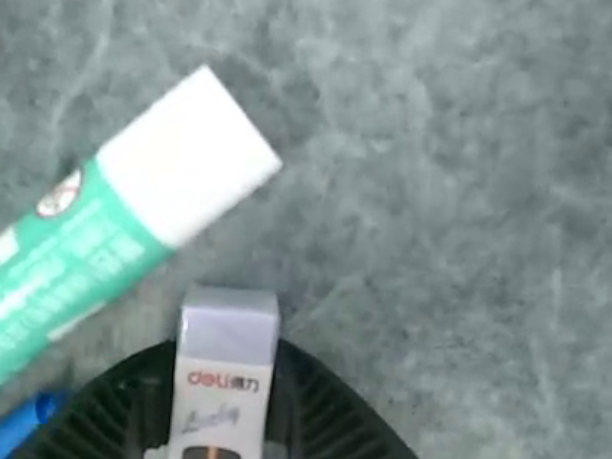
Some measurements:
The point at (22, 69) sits 111 millimetres from the camera.
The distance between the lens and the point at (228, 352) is 103 millimetres.
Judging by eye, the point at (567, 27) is 115 millimetres from the camera.
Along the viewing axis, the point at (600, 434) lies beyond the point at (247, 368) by 22 millimetres.
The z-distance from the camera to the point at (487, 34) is 115 millimetres.
